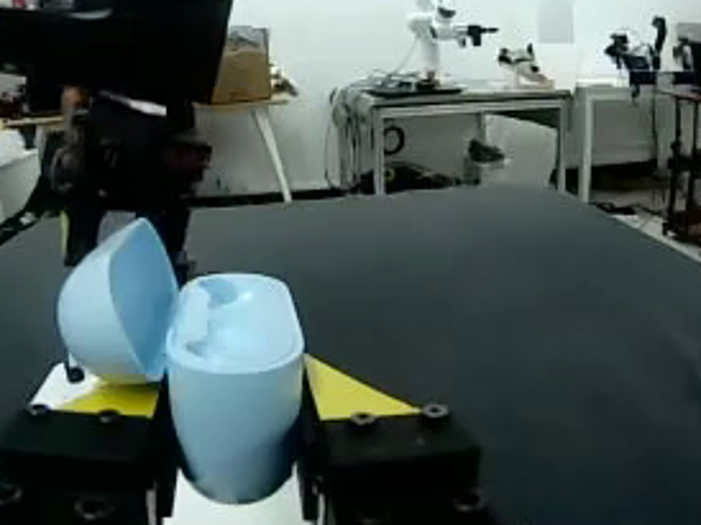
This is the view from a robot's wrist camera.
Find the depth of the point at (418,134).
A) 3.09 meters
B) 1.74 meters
A) 3.09 meters

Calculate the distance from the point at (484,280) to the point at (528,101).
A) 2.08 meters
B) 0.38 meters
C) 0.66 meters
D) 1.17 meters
A) 2.08 meters

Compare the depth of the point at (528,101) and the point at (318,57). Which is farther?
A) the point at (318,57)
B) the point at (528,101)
A) the point at (318,57)

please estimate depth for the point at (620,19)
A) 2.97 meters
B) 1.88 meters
A) 2.97 meters

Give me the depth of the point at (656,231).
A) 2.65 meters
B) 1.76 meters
A) 2.65 meters

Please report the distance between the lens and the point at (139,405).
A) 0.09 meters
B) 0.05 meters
A) 0.09 meters

